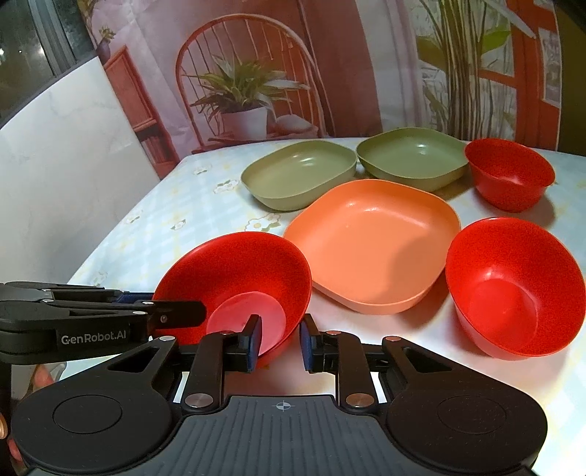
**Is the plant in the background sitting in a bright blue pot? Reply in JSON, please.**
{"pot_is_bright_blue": false, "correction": "The pot is whitish, not bright blue."}

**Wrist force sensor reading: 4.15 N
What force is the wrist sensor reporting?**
4.15 N

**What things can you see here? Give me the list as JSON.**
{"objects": ["red bowls or cups", "orange bowl", "green bowls", "black gripper", "light patterned table surface", "potted plant", "chair with a rounded back", "patterned backdrop"]}

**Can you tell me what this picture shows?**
A black gripper reaches over a light table holding red, orange and green bowls, with a backdrop showing plants and a round-backed chair behind them.

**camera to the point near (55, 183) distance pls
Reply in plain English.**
Approximately 31.5 inches.

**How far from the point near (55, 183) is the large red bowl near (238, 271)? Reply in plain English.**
Best guess: 43.4 inches.

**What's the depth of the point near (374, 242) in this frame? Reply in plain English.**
The camera is 9.9 inches from the point near (374, 242).

